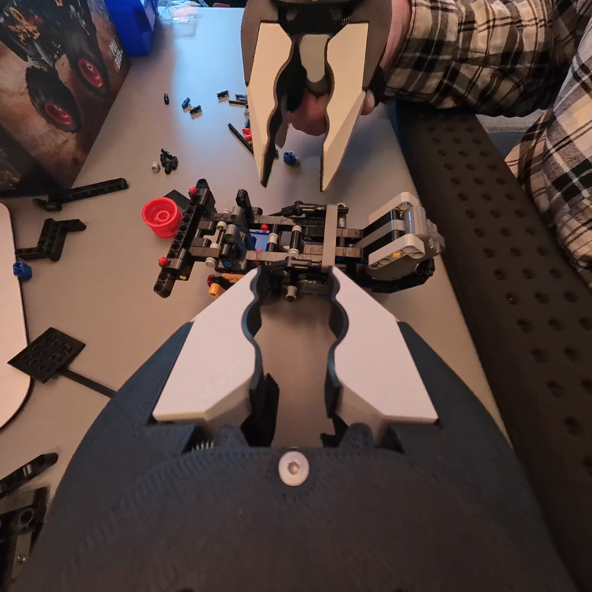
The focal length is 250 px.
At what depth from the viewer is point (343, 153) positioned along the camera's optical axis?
0.172 meters

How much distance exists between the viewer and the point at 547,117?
9.81 inches

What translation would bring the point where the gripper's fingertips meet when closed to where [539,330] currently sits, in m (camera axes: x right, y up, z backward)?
(0.177, -0.041, -0.029)

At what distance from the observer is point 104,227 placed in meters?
0.235

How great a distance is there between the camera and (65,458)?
0.512 ft

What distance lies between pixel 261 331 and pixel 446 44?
1.075 ft

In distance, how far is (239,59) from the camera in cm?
38.2

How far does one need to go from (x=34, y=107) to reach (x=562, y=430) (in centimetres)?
47.0

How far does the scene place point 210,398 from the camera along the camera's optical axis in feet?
0.218

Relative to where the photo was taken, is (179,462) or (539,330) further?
(539,330)

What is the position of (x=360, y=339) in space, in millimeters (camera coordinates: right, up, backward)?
(22, -15, -85)

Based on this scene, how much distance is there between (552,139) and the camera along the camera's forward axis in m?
0.218

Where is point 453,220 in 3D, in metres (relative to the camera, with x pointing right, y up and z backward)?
(0.145, 0.069, -0.229)

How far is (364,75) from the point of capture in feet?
0.529

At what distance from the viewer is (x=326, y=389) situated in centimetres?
8.2

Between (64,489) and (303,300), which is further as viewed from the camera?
(303,300)

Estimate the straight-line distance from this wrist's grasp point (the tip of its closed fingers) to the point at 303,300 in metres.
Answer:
0.062

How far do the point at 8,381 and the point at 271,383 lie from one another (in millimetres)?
181

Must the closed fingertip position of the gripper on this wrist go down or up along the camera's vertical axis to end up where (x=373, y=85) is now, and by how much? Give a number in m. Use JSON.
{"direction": "up", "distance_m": 0.143}

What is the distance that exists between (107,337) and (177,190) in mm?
159

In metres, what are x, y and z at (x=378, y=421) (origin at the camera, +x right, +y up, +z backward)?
(0.021, -0.031, -0.062)

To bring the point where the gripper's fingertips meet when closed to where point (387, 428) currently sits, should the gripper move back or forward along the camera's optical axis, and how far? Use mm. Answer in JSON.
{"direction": "back", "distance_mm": 90}

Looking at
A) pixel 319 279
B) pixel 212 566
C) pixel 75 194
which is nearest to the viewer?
pixel 212 566

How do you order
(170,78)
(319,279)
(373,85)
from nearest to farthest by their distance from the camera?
(319,279) → (373,85) → (170,78)

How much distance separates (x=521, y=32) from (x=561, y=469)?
1.202 ft

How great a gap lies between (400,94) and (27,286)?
1.373 feet

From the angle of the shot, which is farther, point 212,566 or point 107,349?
point 107,349
